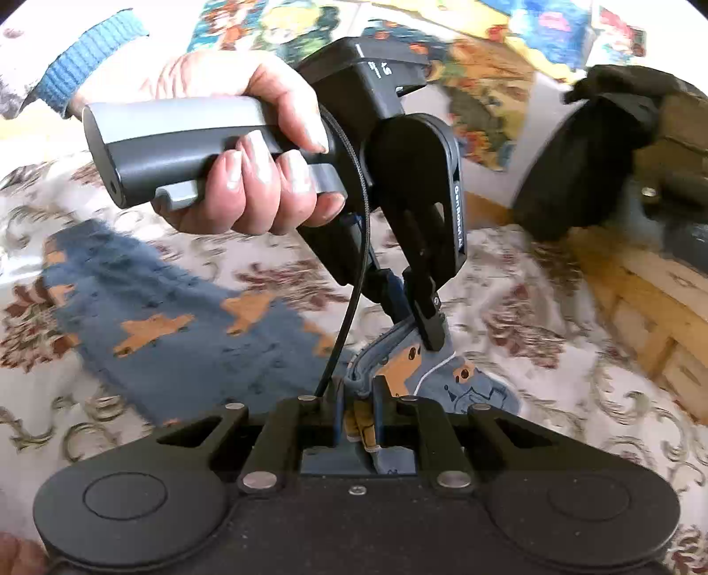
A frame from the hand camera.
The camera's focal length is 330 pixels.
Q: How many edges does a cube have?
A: 12 edges
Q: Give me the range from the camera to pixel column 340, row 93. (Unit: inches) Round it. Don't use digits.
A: five inches
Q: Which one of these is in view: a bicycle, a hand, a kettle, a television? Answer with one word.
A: Hand
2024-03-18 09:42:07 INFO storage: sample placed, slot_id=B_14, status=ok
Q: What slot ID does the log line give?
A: B_14
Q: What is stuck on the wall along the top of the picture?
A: Several colourful pictures are stuck on the wall.
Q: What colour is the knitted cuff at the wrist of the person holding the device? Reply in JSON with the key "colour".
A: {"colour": "blue"}
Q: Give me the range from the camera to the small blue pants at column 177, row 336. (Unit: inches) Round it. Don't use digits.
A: eleven inches
